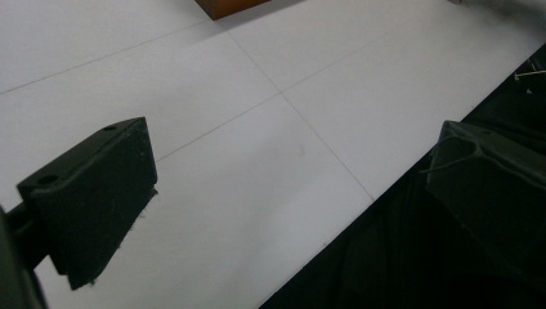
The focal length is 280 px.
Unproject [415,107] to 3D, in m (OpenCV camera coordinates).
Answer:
(0.126, -0.041, 0.243)

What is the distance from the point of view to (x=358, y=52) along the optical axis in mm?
257

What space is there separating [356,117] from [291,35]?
0.10 meters

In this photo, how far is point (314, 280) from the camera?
16.3cm

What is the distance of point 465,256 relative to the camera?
183mm

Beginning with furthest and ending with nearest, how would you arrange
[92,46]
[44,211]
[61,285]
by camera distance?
1. [92,46]
2. [61,285]
3. [44,211]

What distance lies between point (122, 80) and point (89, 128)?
0.138 ft

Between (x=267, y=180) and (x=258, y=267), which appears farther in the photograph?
(x=267, y=180)

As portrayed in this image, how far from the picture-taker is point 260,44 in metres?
0.24

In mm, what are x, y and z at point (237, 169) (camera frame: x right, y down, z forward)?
(-22, 10, 184)

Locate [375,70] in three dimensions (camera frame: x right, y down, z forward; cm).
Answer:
(9.4, -7.6, 25.2)

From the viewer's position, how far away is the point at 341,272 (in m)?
0.17

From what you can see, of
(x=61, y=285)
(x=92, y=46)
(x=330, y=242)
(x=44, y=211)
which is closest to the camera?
(x=44, y=211)

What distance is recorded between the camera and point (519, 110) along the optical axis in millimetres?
265

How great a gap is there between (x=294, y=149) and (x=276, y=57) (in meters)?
0.09

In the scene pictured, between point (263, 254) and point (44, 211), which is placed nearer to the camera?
point (44, 211)

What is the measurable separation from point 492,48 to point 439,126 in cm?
15.1

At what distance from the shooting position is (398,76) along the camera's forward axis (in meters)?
0.26

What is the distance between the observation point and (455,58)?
0.929 feet

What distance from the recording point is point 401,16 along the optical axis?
294 millimetres

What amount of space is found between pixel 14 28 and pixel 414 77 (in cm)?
32.0
